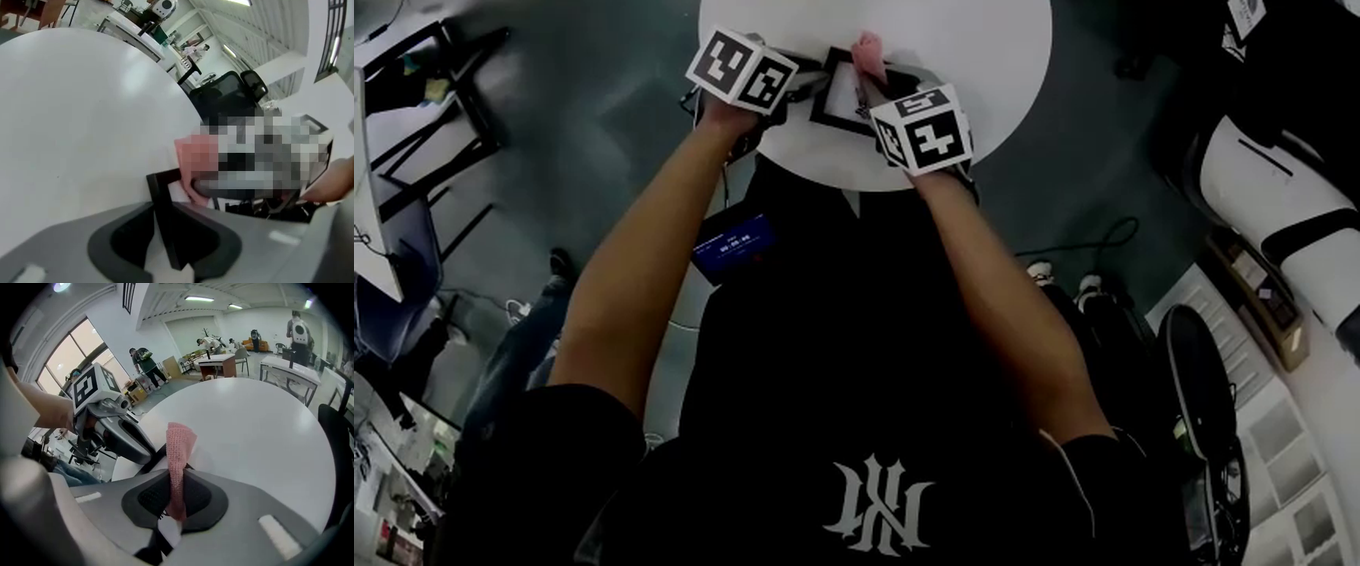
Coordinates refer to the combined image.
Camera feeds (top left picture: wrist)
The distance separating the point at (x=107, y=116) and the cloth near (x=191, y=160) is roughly 4 inches.
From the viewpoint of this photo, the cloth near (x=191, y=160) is 5 inches away.
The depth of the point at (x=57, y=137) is 2 inches.
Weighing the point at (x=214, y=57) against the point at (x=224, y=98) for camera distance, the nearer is the point at (x=224, y=98).
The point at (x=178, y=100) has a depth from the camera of 11 inches.
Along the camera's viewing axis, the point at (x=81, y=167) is 3 inches out.
